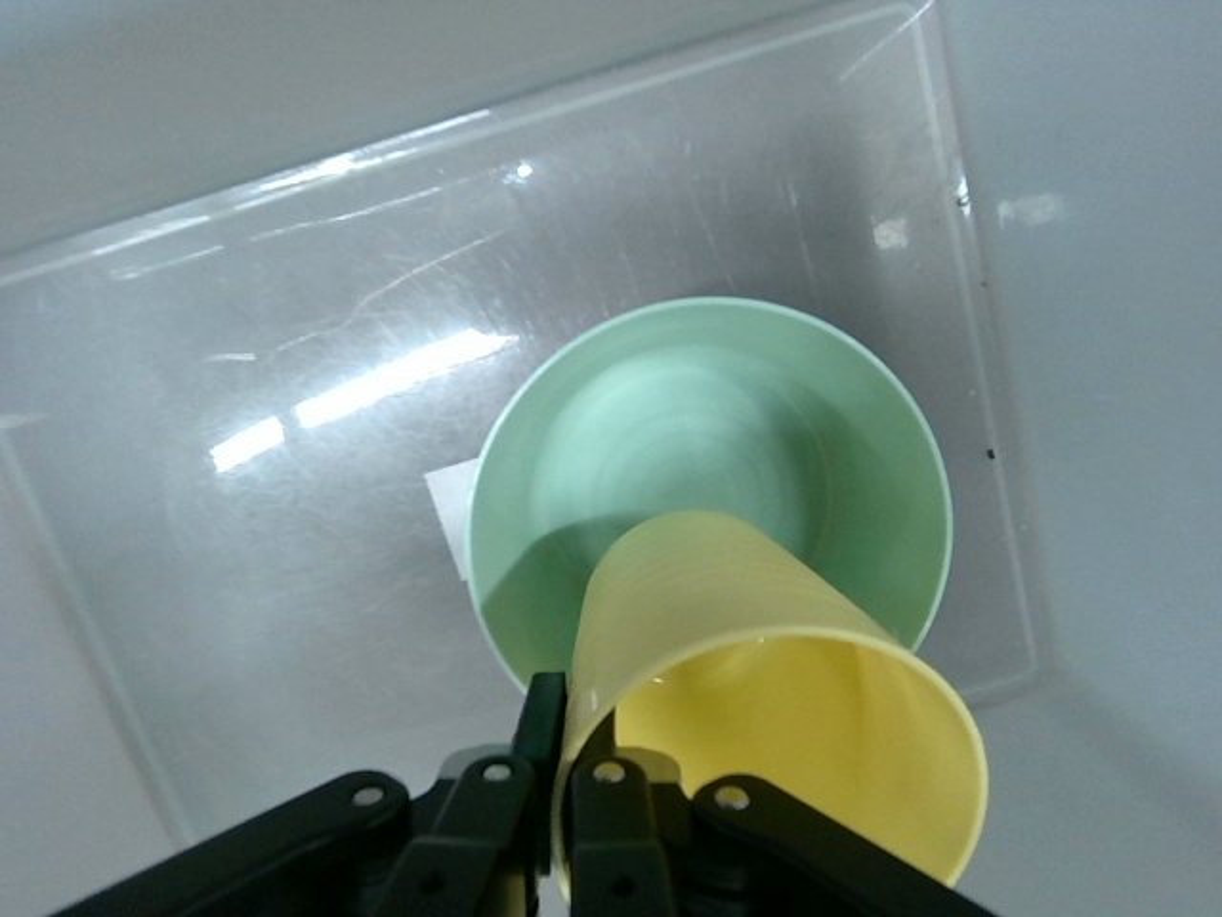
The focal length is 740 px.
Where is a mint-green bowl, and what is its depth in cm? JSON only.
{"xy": [745, 409], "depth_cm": 21.7}
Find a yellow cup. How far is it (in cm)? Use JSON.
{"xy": [732, 663], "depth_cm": 22.2}
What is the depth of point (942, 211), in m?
0.210
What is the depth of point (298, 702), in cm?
23.3
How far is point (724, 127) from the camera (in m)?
0.203
